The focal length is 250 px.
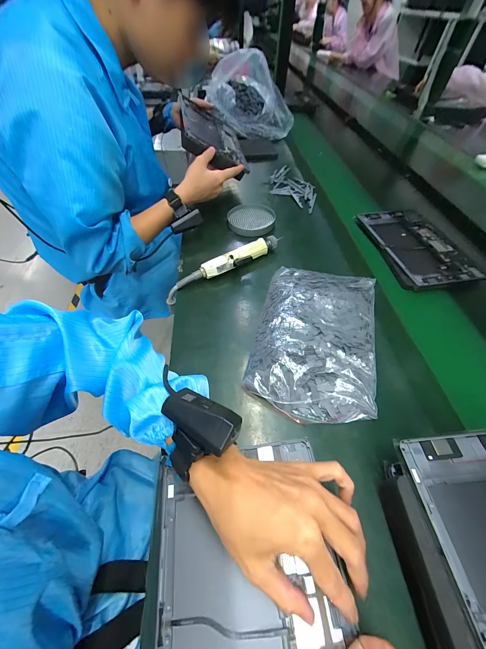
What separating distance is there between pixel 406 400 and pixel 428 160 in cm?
163.1

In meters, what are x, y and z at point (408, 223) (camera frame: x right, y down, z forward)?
(0.401, -0.245, 0.617)

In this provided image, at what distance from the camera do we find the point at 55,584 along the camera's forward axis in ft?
0.677

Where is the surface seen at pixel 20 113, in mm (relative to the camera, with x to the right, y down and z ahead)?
(-329, -311, 375)

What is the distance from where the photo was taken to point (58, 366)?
24.2cm

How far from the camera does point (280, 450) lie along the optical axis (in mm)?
294

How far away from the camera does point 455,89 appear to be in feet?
4.520

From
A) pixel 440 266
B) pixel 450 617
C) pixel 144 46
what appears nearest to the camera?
pixel 450 617

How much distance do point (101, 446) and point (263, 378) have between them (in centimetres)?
96.2

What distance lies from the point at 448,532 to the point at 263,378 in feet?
0.750

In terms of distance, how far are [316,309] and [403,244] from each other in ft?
1.062

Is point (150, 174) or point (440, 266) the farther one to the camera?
point (150, 174)

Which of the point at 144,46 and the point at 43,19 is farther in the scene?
the point at 144,46

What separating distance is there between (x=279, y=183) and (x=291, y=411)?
70.4 cm

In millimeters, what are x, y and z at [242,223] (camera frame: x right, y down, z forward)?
(0, -249, 627)

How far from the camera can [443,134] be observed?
1264 mm

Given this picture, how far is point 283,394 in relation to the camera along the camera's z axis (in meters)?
0.348

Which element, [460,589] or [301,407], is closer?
[460,589]

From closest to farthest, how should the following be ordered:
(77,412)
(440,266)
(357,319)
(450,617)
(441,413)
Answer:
(450,617) < (441,413) < (357,319) < (440,266) < (77,412)

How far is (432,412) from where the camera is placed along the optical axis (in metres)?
0.330

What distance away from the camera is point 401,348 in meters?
0.397

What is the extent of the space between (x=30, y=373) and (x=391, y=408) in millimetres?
406

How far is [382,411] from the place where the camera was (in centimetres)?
33.9
